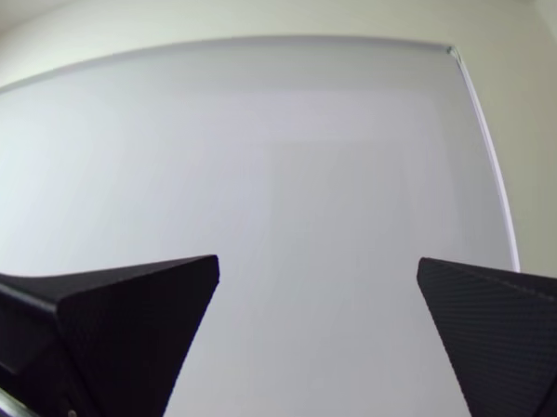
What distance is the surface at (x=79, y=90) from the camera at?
72.3 centimeters.
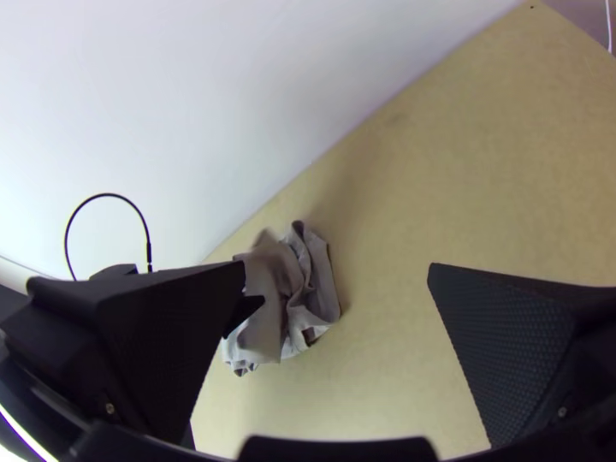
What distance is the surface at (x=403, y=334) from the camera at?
32.8 centimeters.
